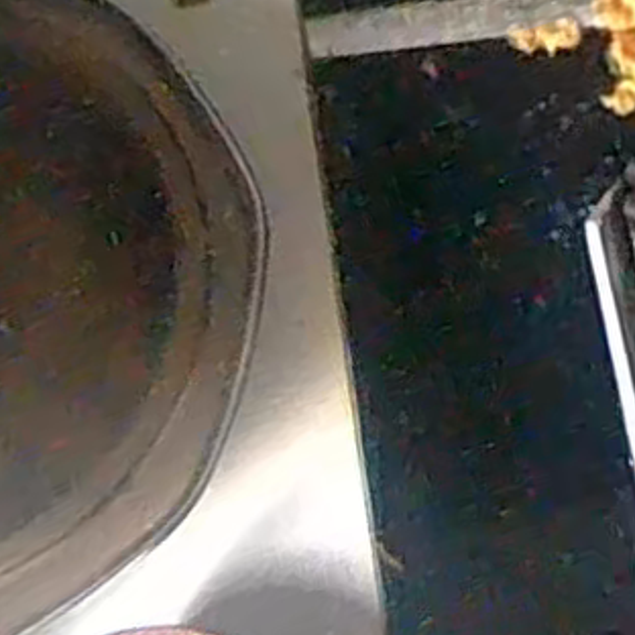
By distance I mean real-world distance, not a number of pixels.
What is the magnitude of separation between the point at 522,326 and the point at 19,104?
0.244 m

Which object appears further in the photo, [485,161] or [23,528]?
[485,161]

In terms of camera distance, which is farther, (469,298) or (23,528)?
(469,298)

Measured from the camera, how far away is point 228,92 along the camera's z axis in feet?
2.056

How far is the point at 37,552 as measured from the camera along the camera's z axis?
1.462ft

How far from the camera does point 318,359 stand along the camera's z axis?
22.53 inches

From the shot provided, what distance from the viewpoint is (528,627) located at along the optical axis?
1.719ft

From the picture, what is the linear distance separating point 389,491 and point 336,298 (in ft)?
0.317

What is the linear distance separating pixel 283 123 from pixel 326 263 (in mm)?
82

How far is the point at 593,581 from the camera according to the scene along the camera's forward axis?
0.528 m

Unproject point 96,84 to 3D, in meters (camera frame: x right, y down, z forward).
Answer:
(-0.088, -0.094, 0.508)

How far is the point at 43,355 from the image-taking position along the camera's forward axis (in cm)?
45.9

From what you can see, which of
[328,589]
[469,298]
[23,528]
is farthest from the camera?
[469,298]

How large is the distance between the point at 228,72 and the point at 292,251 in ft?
0.355

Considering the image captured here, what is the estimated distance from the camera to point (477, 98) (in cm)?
61.6

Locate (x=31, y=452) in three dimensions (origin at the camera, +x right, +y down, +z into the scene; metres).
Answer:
(-0.102, 0.049, 0.452)

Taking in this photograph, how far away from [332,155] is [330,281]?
0.223ft

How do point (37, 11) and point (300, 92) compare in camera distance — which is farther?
point (300, 92)

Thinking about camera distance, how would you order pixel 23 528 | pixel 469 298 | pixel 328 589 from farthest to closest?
pixel 469 298
pixel 328 589
pixel 23 528

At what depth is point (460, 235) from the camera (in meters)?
0.596

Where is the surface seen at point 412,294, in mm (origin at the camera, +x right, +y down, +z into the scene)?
(46, -11, 585)

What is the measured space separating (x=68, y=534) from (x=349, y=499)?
14.2cm

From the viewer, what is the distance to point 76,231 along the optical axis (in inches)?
18.88
